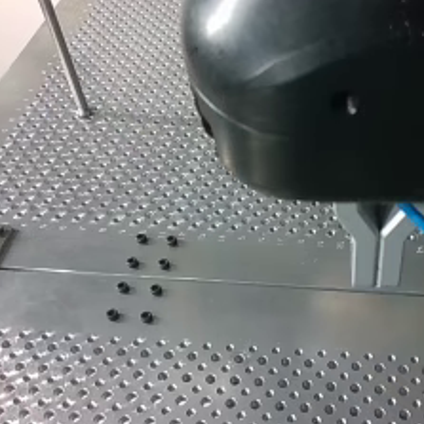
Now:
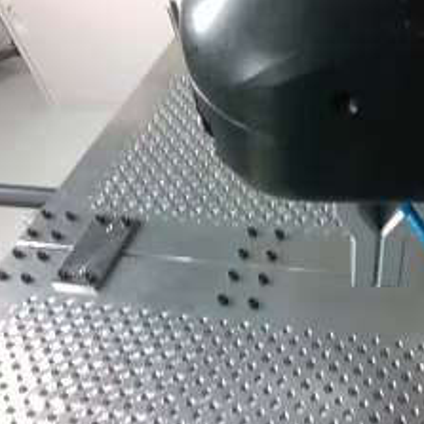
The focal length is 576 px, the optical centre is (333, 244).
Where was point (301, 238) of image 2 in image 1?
[196, 245]
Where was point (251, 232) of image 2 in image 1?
[142, 240]
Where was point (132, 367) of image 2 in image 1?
[15, 395]
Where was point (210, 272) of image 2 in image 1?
[97, 285]
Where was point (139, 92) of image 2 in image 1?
[7, 81]
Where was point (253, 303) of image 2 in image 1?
[147, 317]
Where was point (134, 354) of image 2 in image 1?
[16, 380]
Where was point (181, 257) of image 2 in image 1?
[64, 270]
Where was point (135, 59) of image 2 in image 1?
[1, 32]
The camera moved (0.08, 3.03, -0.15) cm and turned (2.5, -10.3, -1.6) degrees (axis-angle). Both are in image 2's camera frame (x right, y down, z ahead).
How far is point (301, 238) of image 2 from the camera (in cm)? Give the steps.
In image 1: (196, 245)
Lens distortion: small
Without the rotation = (196, 245) rotated by (-2.5, 10.3, 1.6) degrees = (302, 268)
Parallax in y = 268 - 238 = 30 px
Pixels from centre = 268 - 244 = 24 px
Depth = (focal length * move down - pixels from centre * move ahead) / parallax = (576 * 3.03 - 24 * (-0.15)) / 30 = (1745.28 - (-3.6)) / 30 = 1748.88 / 30 = 58.3 cm
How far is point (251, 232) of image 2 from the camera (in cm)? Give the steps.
In image 1: (142, 240)
Lens distortion: small
Without the rotation = (142, 240) rotated by (-2.5, 10.3, 1.6) degrees = (251, 261)
Parallax in y = 261 - 232 = 29 px
Pixels from centre = 261 - 244 = 17 px
Depth = (focal length * move down - pixels from centre * move ahead) / parallax = (576 * 3.03 - 17 * (-0.15)) / 29 = (1745.28 - (-2.55)) / 29 = 1747.83 / 29 = 60.3 cm
